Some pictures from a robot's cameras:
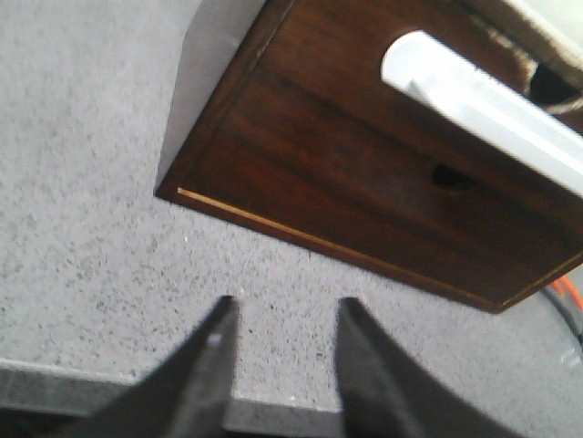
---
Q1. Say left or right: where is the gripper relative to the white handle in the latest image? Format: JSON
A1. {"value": "left"}

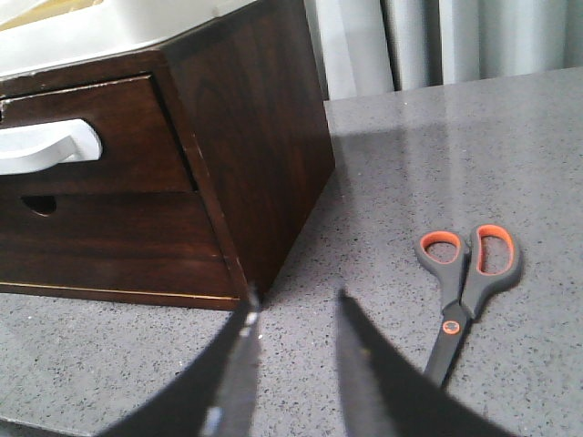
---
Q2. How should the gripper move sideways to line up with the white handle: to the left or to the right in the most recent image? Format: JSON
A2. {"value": "left"}

